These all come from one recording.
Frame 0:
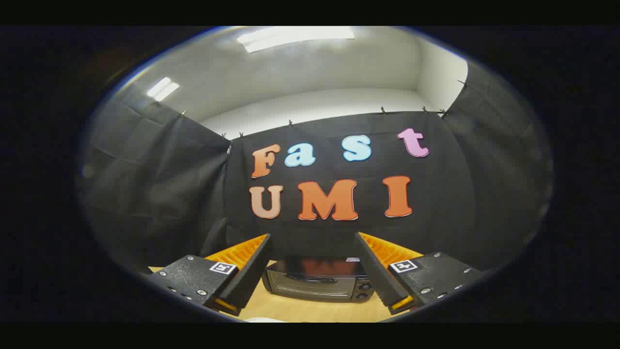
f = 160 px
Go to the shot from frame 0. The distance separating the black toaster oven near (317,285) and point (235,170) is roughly one thousand two hundred thirty-three millimetres.
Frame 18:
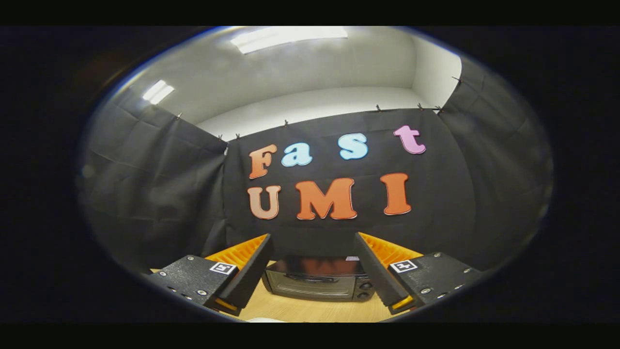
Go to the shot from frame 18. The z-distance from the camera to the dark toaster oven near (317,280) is three hundred ninety-three millimetres.
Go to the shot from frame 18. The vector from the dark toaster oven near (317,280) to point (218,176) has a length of one thousand two hundred ninety millimetres.
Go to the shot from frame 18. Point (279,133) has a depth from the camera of one thousand two hundred twenty-nine millimetres.
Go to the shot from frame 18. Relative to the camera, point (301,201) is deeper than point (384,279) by nine hundred thirty-six millimetres.
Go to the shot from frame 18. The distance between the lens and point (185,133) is nine hundred three millimetres.
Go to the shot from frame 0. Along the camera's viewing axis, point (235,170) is one thousand two hundred seventy-eight millimetres out.
